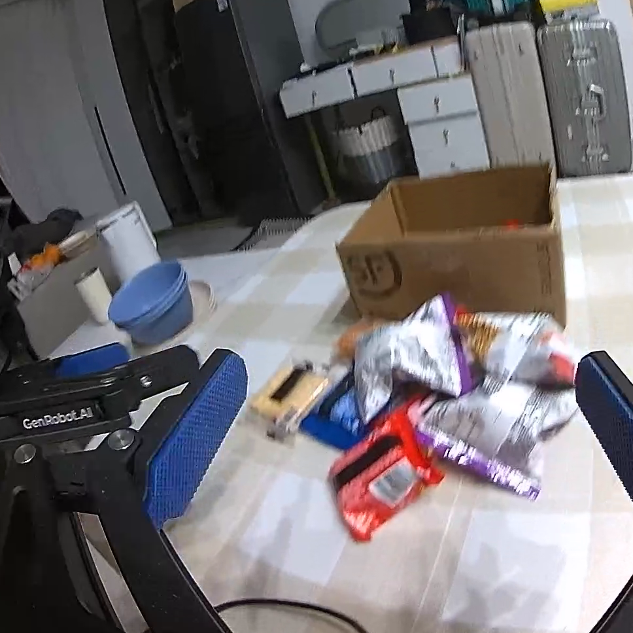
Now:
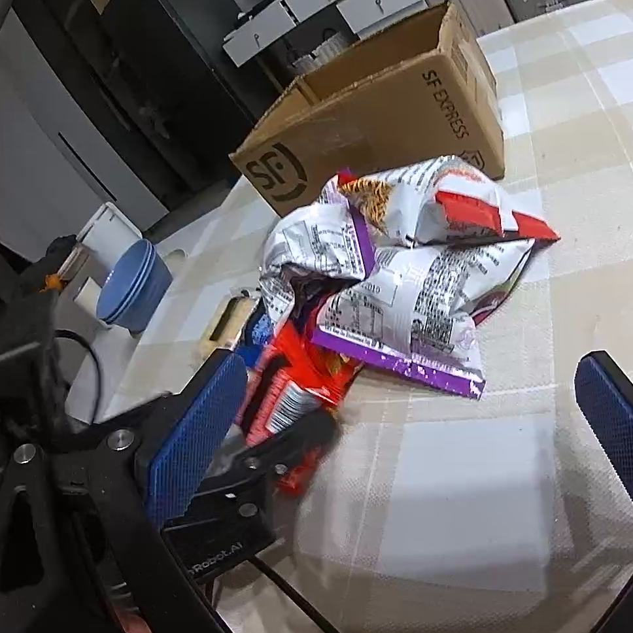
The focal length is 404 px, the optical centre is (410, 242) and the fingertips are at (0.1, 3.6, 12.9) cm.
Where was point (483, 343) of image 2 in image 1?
[546, 459]
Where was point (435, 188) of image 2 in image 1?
[544, 346]
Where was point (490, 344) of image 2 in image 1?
[550, 460]
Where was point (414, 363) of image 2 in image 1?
[493, 466]
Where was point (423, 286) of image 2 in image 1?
[521, 414]
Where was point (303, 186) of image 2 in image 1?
[393, 290]
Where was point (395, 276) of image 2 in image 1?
[501, 403]
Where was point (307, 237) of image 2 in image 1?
[417, 349]
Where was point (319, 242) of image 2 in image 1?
[427, 357]
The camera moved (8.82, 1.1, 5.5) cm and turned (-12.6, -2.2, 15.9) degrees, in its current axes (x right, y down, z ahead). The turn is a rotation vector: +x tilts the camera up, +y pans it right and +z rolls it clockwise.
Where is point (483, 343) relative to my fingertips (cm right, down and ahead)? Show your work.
Match in image 1: (546, 459)
Lens distortion: too large to triangulate
Estimated depth ≈ 19.2 cm
Right of the camera ≈ 3.6 cm
Down from the camera ≈ 5.0 cm
From the fingertips = (right, down, depth) − fingertips = (3.6, 5.0, 19.2) − (0.1, 3.6, 12.9) = (3.5, 1.4, 6.3) cm
Between the fingers? no
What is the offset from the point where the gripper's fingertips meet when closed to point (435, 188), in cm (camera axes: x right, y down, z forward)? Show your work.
Match in image 1: (544, 346)
Lens distortion: too large to triangulate
Estimated depth ≈ 18.8 cm
Right of the camera = (x − centre x) × depth ÷ focal length = (435 − 410) × 18.8 ÷ 404 = 1.2 cm
Down from the camera = (y − centre y) × depth ÷ focal length = (188 − 242) × 18.8 ÷ 404 = -2.5 cm
From the fingertips = (right, down, depth) − fingertips = (1.2, -2.5, 18.8) − (0.1, 3.6, 12.9) = (1.1, -6.1, 5.9) cm
Between the fingers? no
